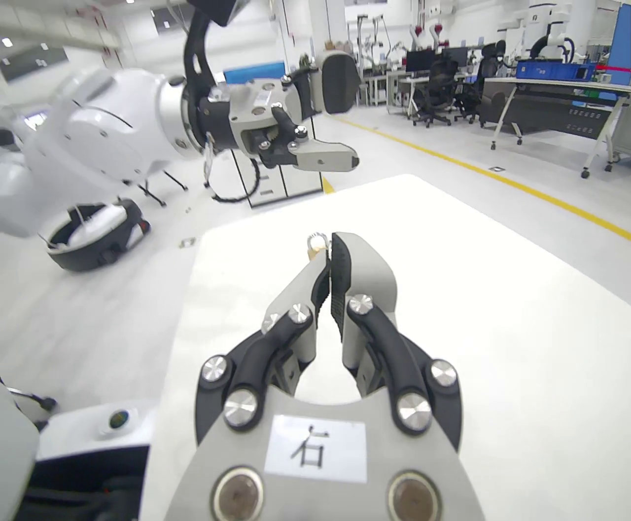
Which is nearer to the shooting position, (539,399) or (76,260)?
(539,399)

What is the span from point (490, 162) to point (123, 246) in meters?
3.48

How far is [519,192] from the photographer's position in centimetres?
178.1

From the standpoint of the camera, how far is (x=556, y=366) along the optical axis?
222mm

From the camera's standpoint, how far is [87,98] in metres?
0.20

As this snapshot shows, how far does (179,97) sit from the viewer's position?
0.647ft

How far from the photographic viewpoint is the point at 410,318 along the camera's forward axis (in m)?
0.30

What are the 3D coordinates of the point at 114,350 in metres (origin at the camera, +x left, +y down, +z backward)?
(1.128, 0.572, -1.206)

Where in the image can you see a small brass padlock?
(317,245)

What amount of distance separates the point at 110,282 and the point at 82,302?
217 mm

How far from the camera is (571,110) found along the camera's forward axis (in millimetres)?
1906

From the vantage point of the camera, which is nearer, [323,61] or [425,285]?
[323,61]

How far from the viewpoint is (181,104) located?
0.650ft

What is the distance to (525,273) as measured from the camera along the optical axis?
1.051 feet

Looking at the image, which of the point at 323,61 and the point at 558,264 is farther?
the point at 558,264

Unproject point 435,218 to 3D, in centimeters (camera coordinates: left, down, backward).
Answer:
(-23.2, -5.6, -46.7)

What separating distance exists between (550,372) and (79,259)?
258.3cm

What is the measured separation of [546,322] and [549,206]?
1.92 meters
